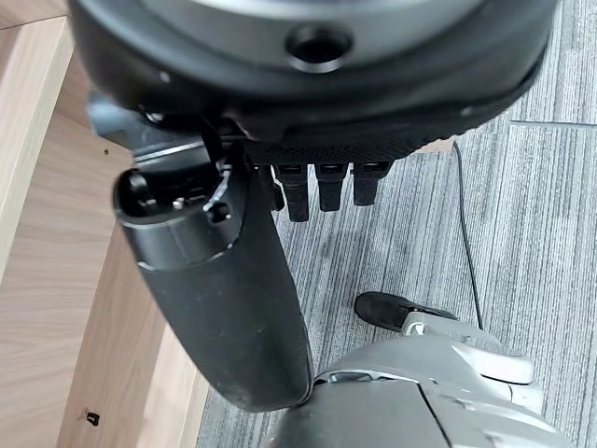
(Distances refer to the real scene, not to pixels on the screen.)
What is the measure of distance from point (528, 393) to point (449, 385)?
0.143 meters

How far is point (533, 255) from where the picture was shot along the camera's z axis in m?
0.507

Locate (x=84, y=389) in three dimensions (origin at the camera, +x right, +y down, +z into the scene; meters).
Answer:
(-0.466, 0.341, 0.615)

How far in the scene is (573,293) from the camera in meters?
0.482

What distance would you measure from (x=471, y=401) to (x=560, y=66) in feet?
2.396

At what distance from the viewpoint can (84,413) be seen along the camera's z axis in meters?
0.607

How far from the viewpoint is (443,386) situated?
120 millimetres

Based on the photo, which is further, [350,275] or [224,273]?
[350,275]

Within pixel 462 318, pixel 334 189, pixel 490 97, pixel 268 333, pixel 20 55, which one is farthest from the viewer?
pixel 462 318

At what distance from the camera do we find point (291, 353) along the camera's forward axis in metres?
0.078

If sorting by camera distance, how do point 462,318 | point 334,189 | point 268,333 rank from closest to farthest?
point 268,333 < point 334,189 < point 462,318

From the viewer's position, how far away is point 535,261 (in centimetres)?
50.5

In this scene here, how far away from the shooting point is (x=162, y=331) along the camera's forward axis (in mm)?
588

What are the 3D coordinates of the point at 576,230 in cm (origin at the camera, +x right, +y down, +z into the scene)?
(49.0, -0.6, 49.5)

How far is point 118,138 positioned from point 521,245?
2.093 ft

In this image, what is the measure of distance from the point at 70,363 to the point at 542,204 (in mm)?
1001

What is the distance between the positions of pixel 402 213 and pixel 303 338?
0.542 m

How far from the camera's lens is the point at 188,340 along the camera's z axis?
6.7cm

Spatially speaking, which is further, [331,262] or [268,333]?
[331,262]

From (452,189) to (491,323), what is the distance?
25.6 centimetres

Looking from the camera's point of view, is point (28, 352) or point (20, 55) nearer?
point (20, 55)

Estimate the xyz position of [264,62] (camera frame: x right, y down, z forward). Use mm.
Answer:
(-5, -25, 42)

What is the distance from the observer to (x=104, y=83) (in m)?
0.047
